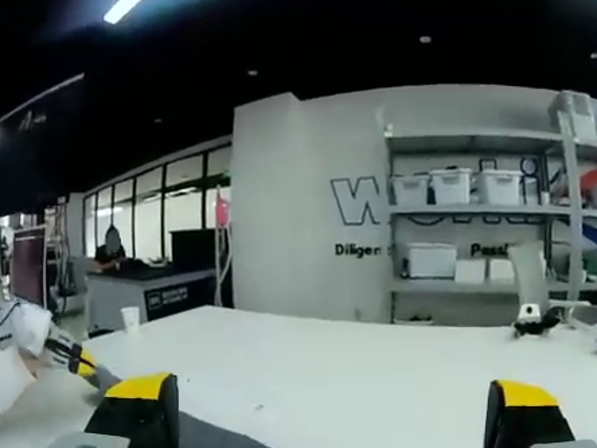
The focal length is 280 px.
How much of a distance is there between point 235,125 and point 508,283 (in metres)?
3.06

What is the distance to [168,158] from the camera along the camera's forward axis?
14.378ft

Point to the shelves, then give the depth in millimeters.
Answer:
(523, 226), 1980 millimeters

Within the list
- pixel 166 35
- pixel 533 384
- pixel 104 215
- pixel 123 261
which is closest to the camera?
pixel 533 384

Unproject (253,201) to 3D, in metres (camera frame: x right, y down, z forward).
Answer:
(-0.473, -0.243, 2.965)

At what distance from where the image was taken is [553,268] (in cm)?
176.0

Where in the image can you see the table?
[389,388]

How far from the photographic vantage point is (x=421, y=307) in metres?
2.30

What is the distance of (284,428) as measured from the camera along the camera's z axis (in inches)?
14.99

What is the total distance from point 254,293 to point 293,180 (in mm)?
1246

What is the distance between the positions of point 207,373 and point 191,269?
242.9 centimetres

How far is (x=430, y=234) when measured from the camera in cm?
236.0

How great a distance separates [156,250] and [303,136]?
322.5 cm

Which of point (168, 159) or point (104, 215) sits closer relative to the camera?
point (168, 159)

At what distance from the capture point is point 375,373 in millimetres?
565

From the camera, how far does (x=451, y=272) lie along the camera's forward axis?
195.9cm

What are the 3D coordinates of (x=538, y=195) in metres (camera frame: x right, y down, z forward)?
(2.185, -0.330, 1.926)

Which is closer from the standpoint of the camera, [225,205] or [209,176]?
[225,205]

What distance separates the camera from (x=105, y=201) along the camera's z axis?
5.38m
